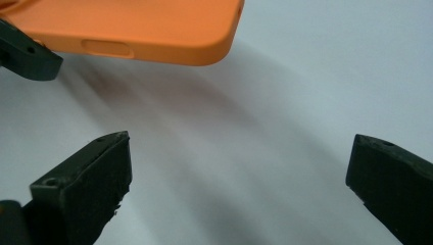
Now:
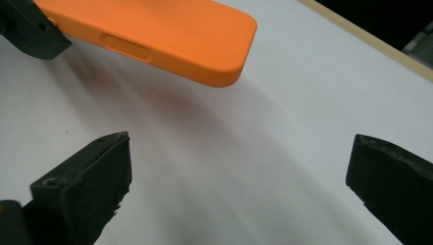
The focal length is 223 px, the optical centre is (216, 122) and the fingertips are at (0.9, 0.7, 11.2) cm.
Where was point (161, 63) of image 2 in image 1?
[143, 55]
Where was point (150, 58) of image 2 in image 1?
[132, 53]
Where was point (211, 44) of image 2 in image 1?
[192, 24]
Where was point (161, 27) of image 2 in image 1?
[140, 21]
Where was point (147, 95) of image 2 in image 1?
[157, 91]
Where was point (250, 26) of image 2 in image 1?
out of view
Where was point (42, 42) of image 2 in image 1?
[36, 64]
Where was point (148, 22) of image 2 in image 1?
[126, 20]
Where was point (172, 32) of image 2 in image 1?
[150, 23]
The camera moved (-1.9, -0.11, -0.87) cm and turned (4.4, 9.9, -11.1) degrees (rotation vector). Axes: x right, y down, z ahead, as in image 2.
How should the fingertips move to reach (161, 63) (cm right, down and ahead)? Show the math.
In image 1: (143, 55)
Lens distortion: small
With the camera's turn undone = (143, 55) rotated by (-4.4, -9.9, 11.1) degrees = (114, 52)
Disparity in x = 114 - 161 = -47 px
Pixels from centre = 114 - 216 = -102 px
Depth = (focal length × move right - pixels from centre × move ahead) / disparity = (223 × (-1.9) - (-102) × (-0.87)) / (-47) = (-423.7 - 88.74) / (-47) = -512.44 / (-47) = 10.9 cm
Right of the camera = (x - centre x) × depth / focal length = (161 - 216) × 10.9 / 223 = -2.7 cm
Down from the camera = (y - centre y) × depth / focal length = (63 - 122) × 10.9 / 223 = -2.9 cm
From the fingertips = (right, down, depth) - fingertips = (-2.7, -2.9, 10.9) - (0.9, 0.7, 11.2) = (-3.6, -3.6, -0.3) cm
Would the fingertips close on that exact spot? no
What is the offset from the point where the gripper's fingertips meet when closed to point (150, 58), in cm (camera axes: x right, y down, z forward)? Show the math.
In image 1: (132, 53)
Lens distortion: small
With the camera's turn undone = (132, 53) rotated by (-4.4, -9.9, 11.1) degrees = (102, 47)
Disparity in x = 102 - 150 = -48 px
Pixels from centre = 102 - 216 = -114 px
Depth = (focal length × move right - pixels from centre × move ahead) / disparity = (223 × (-1.9) - (-114) × (-0.87)) / (-48) = (-423.7 - 99.18) / (-48) = -522.88 / (-48) = 10.9 cm
Right of the camera = (x - centre x) × depth / focal length = (150 - 216) × 10.9 / 223 = -3.2 cm
Down from the camera = (y - centre y) × depth / focal length = (58 - 122) × 10.9 / 223 = -3.1 cm
From the fingertips = (right, down, depth) - fingertips = (-3.2, -3.1, 10.9) - (0.9, 0.7, 11.2) = (-4.1, -3.8, -0.3) cm
Would the fingertips close on that exact spot? no
